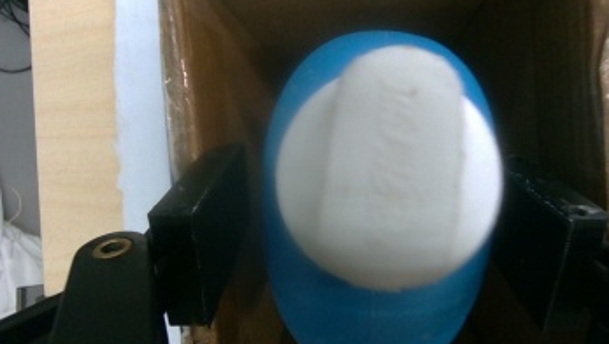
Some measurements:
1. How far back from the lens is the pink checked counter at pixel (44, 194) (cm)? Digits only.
Not in this picture
